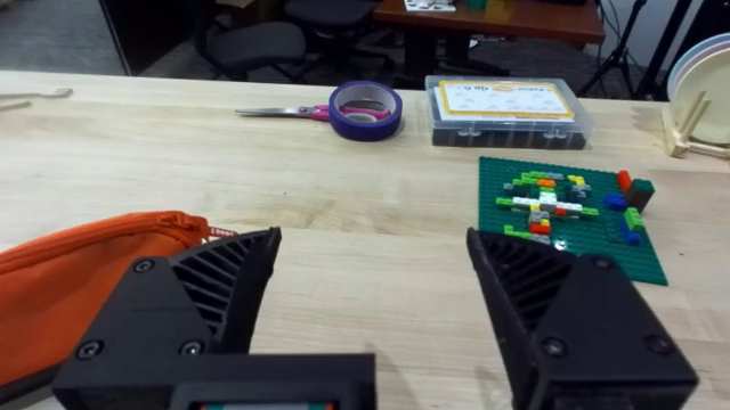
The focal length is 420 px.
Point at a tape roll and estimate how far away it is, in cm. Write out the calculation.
Position in the image: (358, 126)
Edge pixels: (329, 111), (402, 111)
Apparent size = 402 - 329 = 73 px
Actual size ~ 9.4 cm
Distance from the camera = focal length * actual size / apparent size = 420 * 9.4 / 73 = 54.1 cm
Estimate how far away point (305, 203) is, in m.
0.437
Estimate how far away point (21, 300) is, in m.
0.259
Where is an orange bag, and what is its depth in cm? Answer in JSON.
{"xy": [62, 271], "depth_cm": 27.2}
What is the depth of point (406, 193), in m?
0.453
